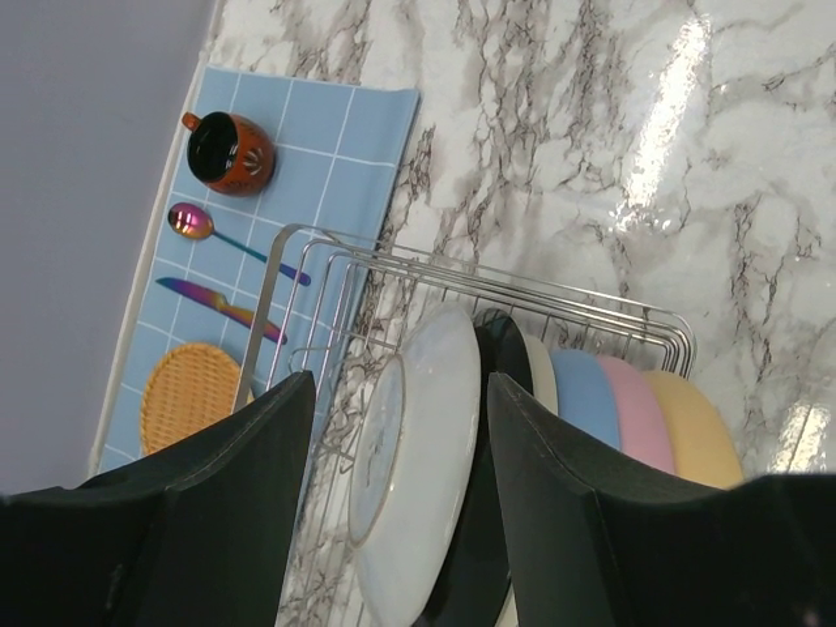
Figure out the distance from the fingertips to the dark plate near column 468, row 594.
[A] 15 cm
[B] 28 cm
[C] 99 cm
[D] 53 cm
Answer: A
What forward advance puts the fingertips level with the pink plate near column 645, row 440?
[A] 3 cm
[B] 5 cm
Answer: A
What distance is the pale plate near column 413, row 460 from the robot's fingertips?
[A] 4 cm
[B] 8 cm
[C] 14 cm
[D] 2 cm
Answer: C
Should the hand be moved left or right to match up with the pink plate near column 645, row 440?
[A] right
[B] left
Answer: A
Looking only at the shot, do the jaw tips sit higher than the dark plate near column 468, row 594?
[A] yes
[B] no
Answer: A
